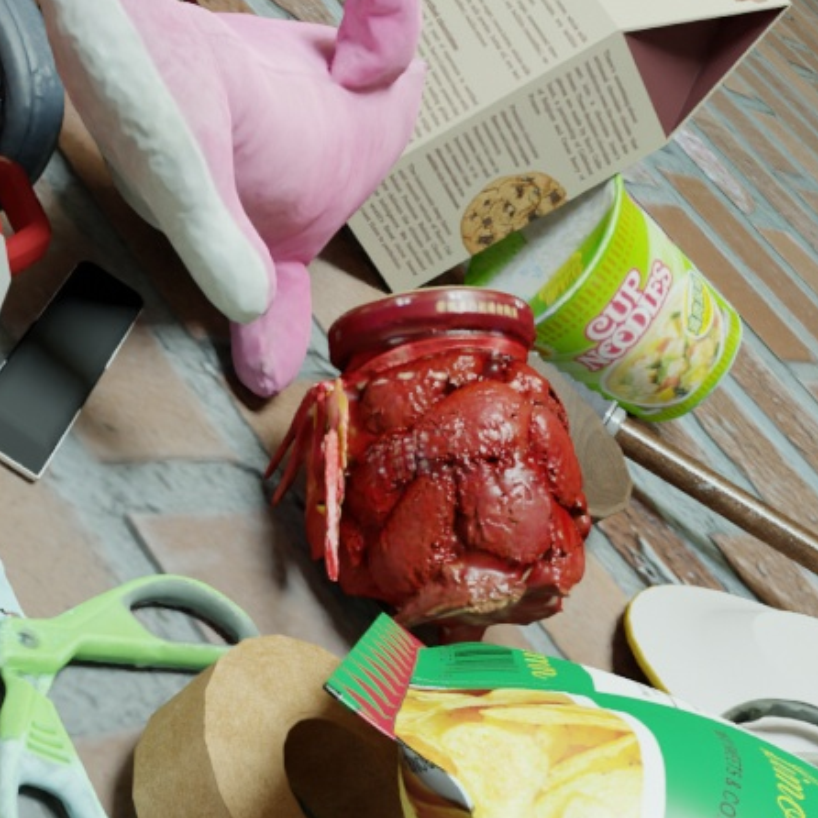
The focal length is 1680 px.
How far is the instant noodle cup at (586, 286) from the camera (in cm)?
79.1
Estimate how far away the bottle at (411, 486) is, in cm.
54.7
